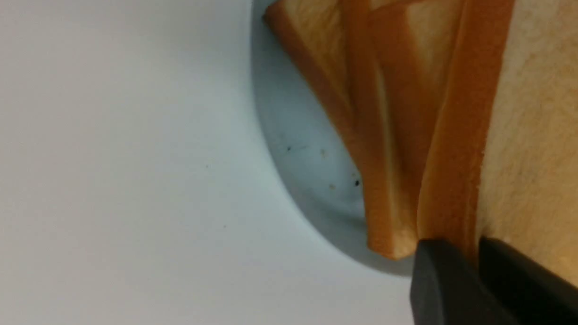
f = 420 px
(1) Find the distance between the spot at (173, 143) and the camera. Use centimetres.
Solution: 15 cm
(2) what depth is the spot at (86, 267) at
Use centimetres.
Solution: 14 cm
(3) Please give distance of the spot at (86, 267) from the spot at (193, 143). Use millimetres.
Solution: 54 mm
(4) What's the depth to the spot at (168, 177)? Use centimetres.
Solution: 15 cm
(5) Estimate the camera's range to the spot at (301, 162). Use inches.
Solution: 7 in
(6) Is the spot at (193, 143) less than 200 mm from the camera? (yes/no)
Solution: Yes
